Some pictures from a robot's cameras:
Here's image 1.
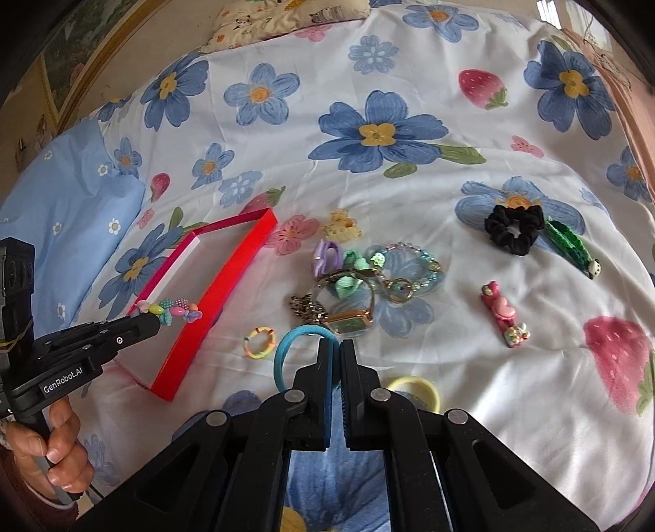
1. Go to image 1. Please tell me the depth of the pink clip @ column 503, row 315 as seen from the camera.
About 16.3 centimetres
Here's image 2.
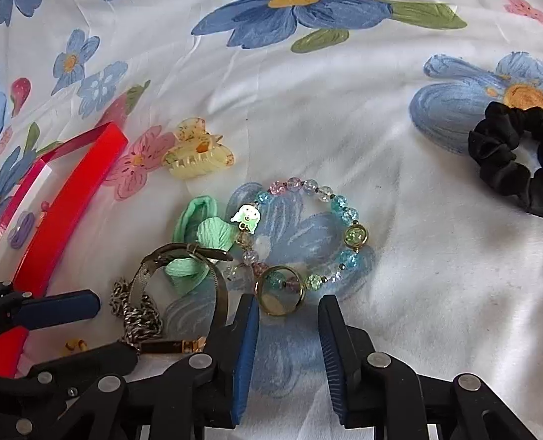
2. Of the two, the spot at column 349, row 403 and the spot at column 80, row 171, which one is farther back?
The spot at column 80, row 171
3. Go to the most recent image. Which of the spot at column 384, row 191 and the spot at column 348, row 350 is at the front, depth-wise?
The spot at column 348, row 350
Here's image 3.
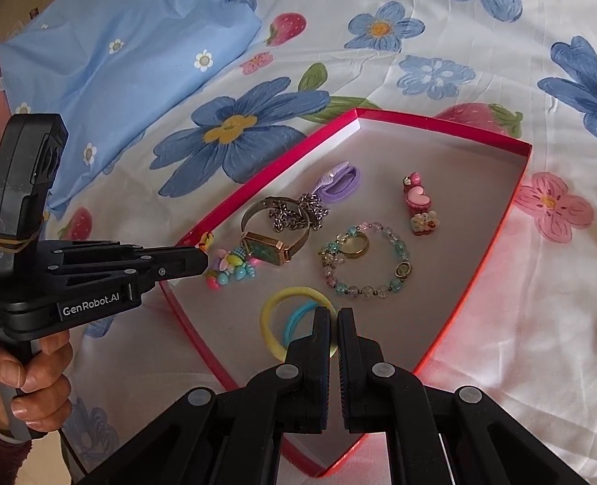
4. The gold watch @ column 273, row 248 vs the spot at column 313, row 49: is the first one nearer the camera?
Yes
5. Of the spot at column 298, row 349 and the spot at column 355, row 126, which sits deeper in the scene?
The spot at column 355, row 126
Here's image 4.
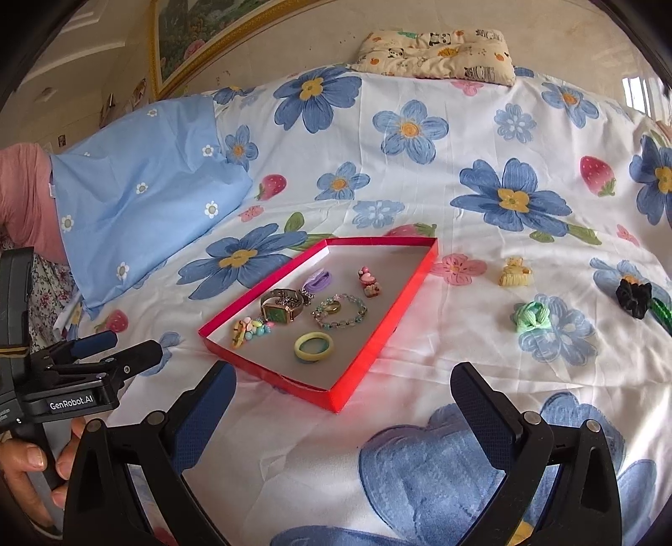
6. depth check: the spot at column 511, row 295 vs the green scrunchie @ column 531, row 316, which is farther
The spot at column 511, row 295
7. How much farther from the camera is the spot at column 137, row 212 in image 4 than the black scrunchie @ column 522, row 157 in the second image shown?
44.7 centimetres
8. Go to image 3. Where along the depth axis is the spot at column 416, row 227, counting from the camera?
About 19.0 centimetres
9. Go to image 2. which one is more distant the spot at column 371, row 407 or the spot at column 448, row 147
The spot at column 448, row 147
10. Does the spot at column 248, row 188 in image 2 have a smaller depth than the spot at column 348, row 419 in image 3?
No
